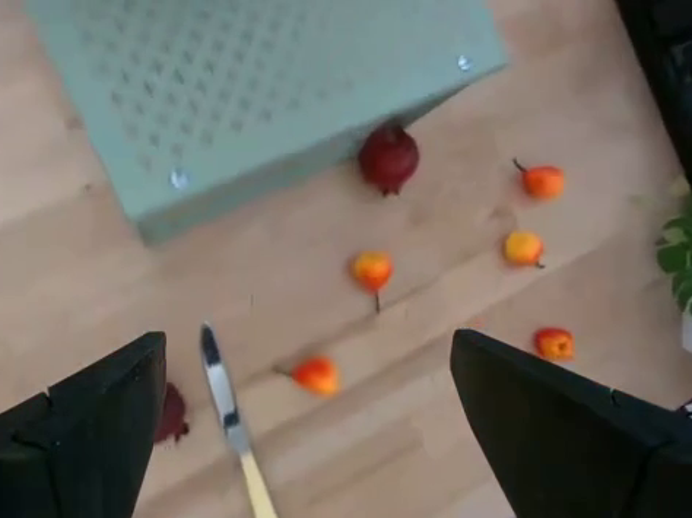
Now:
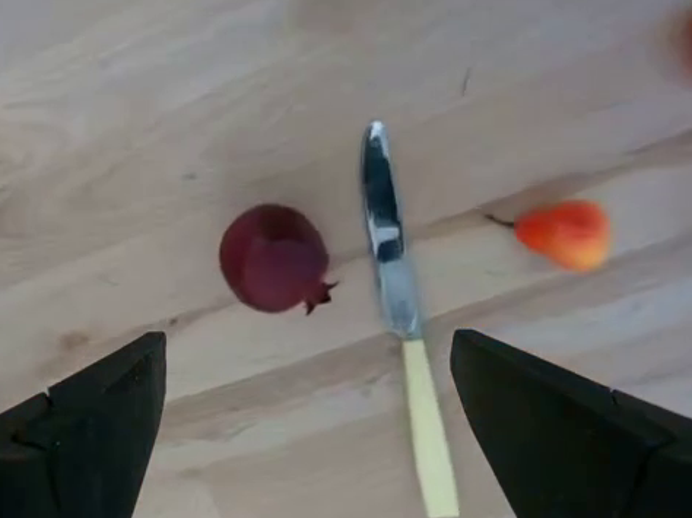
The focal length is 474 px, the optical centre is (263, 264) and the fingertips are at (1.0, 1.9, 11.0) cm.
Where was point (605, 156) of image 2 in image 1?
[328, 331]
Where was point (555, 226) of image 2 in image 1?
[312, 372]
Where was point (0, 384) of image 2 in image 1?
out of view
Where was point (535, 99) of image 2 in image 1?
[286, 306]
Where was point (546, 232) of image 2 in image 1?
[309, 376]
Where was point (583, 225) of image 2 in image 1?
[328, 369]
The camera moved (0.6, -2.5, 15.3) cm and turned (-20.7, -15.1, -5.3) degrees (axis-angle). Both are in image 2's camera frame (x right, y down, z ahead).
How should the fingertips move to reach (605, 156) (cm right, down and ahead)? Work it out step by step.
Match in image 1: (328, 331)
Lens distortion: small
Without the rotation = (328, 331) rotated by (20.7, 15.1, 5.3) degrees = (467, 168)
Shift in x = 467 - 605 = -138 px
Pixels from centre = 467 - 263 = 204 px
Depth = (focal length * move right - pixels from centre * move ahead) / shift = (474 * 0.6 - 204 * 15.3) / (-138) = (284.4 - 3121.2) / (-138) = -2836.8 / (-138) = 20.6 cm
Right of the camera ≈ 15.0 cm
Down from the camera ≈ -4.8 cm
Offset = (right, down, depth) - fingertips = (15.0, -4.8, 20.6) - (1.0, 1.9, 11.0) = (14.0, -6.7, 9.6) cm
Between the fingers? no
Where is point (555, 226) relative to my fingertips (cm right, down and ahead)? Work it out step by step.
Match in image 1: (312, 372)
Lens distortion: small
Without the rotation = (312, 372) rotated by (20.7, 15.1, 5.3) degrees = (441, 209)
Shift in x = 441 - 555 = -114 px
Pixels from centre = 441 - 263 = 178 px
Depth = (focal length * move right - pixels from centre * move ahead) / shift = (474 * 0.6 - 178 * 15.3) / (-114) = (284.4 - 2723.4) / (-114) = -2439 / (-114) = 21.4 cm
Right of the camera = (x - centre x) * depth / focal length = (555 - 263) * 21.4 / 474 = 13.2 cm
Down from the camera = (y - centre y) * depth / focal length = (226 - 264) * 21.4 / 474 = -1.7 cm
Offset = (right, down, depth) - fingertips = (13.2, -1.7, 21.4) - (1.0, 1.9, 11.0) = (12.2, -3.6, 10.4) cm
Between the fingers? no
